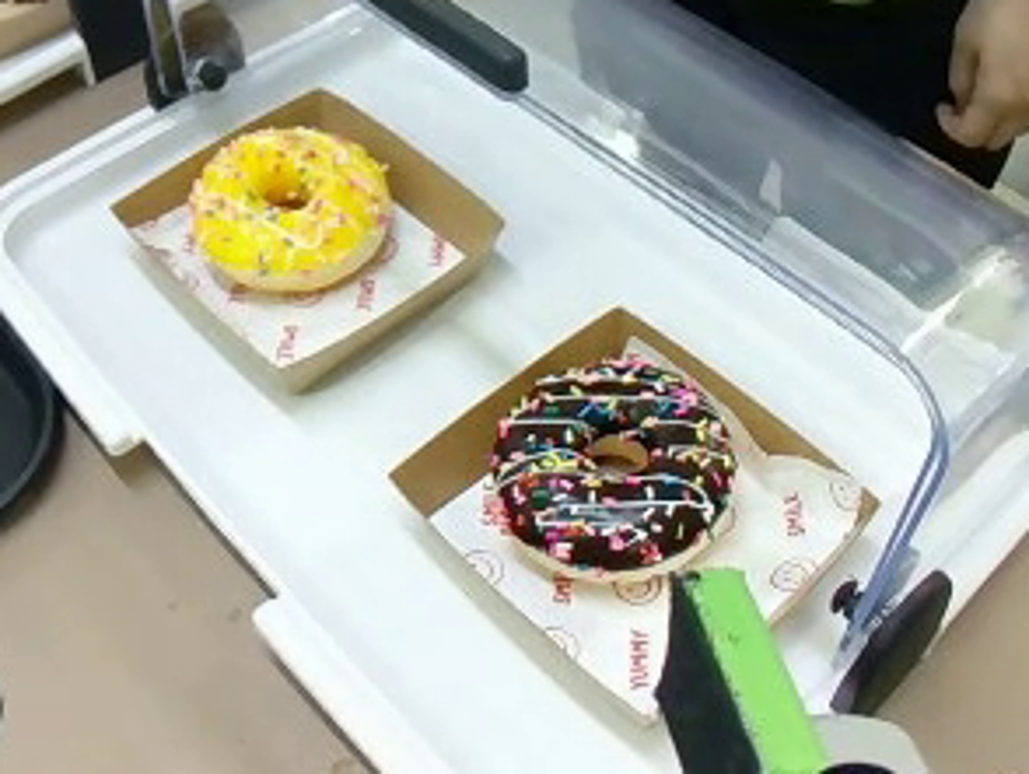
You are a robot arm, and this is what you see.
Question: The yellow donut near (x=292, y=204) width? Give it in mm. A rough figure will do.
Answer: about 90mm

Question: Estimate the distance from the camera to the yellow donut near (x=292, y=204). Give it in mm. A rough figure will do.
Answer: about 600mm

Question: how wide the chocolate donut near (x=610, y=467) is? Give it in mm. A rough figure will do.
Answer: about 90mm

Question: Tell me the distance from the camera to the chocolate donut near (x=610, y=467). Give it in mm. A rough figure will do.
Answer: about 465mm

